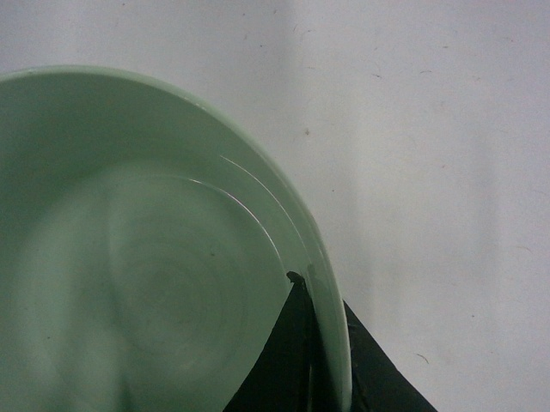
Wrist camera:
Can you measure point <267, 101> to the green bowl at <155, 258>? 6.7 centimetres
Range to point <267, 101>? 12.4 centimetres
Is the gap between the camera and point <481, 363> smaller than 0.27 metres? yes
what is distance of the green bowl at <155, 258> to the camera 11.0 centimetres
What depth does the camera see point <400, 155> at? 12.1 centimetres
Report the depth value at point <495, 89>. 12.1 centimetres
